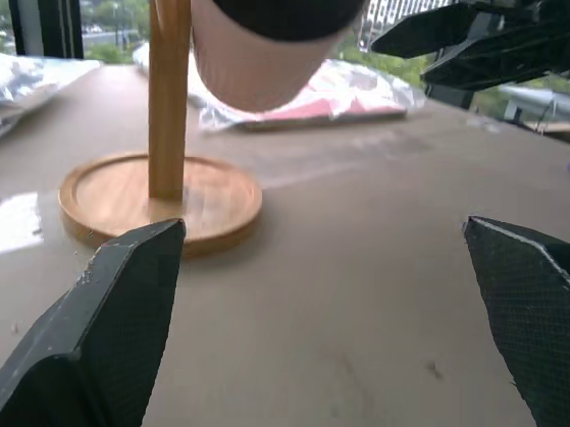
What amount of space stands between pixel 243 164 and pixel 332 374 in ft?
0.755

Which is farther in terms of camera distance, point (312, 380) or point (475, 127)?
point (475, 127)

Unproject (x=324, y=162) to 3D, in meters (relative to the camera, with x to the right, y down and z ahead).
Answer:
(0.039, -0.050, 0.395)

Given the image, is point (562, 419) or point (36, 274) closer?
point (562, 419)

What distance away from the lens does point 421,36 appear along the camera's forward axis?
0.298 metres

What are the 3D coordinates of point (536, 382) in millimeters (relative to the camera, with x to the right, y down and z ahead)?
(46, 31, 73)

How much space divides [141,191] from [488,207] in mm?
287

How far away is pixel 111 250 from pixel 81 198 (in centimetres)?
20.6

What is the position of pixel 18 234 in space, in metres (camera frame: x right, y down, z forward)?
(-0.152, 0.012, 0.230)

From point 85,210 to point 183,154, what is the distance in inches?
2.79

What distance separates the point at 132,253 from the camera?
0.236 ft

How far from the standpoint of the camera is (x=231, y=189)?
294 millimetres

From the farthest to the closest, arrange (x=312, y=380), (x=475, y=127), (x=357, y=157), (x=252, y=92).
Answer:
(x=475, y=127) → (x=357, y=157) → (x=252, y=92) → (x=312, y=380)

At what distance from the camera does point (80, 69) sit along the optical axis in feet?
1.644

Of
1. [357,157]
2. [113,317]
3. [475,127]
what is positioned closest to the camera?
[113,317]

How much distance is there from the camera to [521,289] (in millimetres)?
77

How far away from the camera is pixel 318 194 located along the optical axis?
32.5 centimetres

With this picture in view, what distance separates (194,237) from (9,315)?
92mm

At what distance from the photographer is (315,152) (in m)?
0.417

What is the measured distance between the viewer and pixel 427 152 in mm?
476

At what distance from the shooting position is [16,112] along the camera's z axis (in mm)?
341

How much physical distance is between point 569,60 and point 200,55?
0.229 meters
